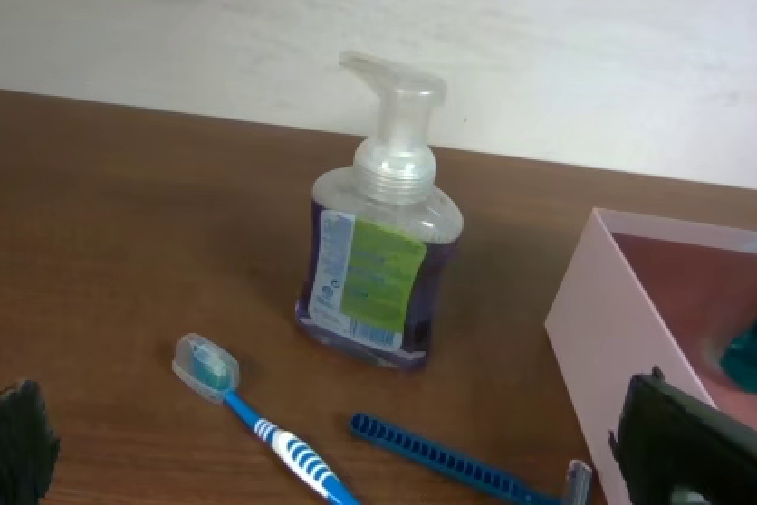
How far forward along the gripper's axis does the bottle at column 384, row 218 sit relative to the gripper's fingertips?
Options: 188.1 centimeters | 41.6 centimeters | 19.6 centimeters | 88.5 centimeters

19.6 centimeters

Figure out the distance from the fingertips to the blue-and-white toothbrush at column 203, row 362.
Options: 23.0 centimeters | 13.5 centimeters | 39.3 centimeters

23.0 centimeters

